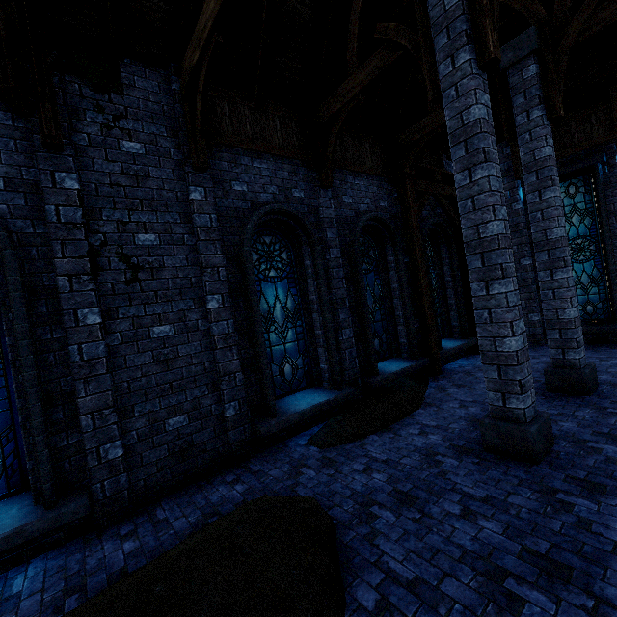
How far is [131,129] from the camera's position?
4988 mm

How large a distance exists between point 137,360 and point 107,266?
58.2 inches

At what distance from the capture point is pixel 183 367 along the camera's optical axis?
515cm

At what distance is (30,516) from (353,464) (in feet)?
13.9

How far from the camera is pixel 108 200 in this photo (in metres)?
4.71

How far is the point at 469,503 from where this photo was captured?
364 centimetres

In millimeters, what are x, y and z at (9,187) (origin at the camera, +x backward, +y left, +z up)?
(-4043, 3923, 1586)

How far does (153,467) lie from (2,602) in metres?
1.84

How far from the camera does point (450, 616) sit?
2443 millimetres

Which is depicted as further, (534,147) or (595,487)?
(534,147)

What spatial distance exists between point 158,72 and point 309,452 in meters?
7.15

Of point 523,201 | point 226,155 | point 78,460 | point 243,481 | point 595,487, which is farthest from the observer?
point 523,201

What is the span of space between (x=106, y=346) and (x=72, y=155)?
279 cm

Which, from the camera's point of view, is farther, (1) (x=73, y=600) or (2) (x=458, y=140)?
(2) (x=458, y=140)

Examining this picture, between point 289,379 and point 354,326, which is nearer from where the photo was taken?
point 289,379

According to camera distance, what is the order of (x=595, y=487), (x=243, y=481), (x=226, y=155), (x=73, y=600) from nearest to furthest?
1. (x=73, y=600)
2. (x=595, y=487)
3. (x=243, y=481)
4. (x=226, y=155)

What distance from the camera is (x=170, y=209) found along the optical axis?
524 centimetres

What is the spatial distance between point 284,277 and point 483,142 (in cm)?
434

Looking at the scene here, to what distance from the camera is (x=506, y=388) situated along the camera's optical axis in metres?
4.39

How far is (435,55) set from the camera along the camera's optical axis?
471 cm

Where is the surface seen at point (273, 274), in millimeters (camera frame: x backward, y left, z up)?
(-6832, 779, 758)

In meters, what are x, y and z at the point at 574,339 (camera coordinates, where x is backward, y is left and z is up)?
(-6.14, -5.29, -0.62)

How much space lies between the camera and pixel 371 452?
519cm
